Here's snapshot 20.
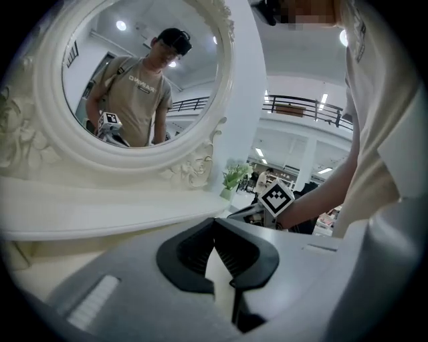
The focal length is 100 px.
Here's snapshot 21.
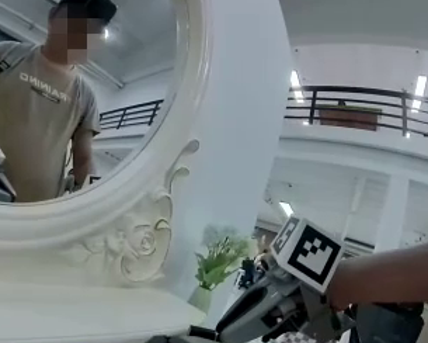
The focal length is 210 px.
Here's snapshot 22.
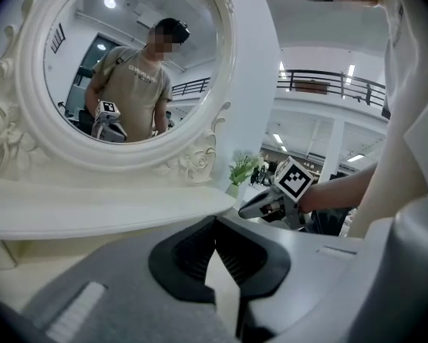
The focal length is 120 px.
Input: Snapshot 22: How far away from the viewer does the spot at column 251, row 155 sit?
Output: about 0.432 m
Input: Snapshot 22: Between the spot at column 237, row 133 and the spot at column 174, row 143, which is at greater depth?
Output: the spot at column 237, row 133
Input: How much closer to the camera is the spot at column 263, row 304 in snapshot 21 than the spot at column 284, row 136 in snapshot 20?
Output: 2.395 m
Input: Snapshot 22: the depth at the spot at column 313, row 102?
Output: about 1.861 m
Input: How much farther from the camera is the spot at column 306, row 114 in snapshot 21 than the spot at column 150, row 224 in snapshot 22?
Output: 3.231 m
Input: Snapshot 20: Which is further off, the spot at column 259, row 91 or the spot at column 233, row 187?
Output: the spot at column 259, row 91
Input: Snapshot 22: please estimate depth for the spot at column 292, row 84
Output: about 2.232 m
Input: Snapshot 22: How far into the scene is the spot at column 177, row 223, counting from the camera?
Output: about 0.244 m
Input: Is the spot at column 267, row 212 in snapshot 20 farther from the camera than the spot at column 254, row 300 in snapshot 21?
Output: nope
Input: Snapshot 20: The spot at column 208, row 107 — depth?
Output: about 0.343 m
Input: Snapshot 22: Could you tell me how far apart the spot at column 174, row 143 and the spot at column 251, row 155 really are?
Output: about 0.290 m
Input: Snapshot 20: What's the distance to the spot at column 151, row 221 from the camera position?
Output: about 0.151 m
